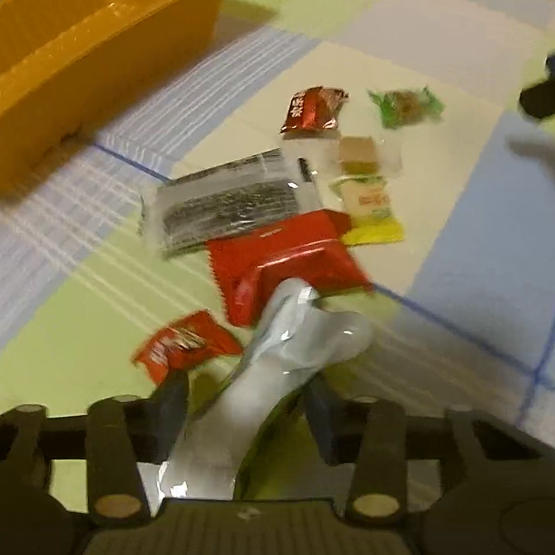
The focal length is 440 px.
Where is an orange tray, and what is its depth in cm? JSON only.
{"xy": [119, 28], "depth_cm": 23.2}
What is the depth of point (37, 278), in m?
0.221
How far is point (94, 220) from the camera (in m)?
0.238
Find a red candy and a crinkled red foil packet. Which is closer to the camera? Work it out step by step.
Red candy: at (313, 108), depth ~ 24.5 cm
Crinkled red foil packet: at (303, 247), depth ~ 18.0 cm
Compare the depths: 18.0 < 24.5
Closer to the camera: crinkled red foil packet
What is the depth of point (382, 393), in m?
0.174
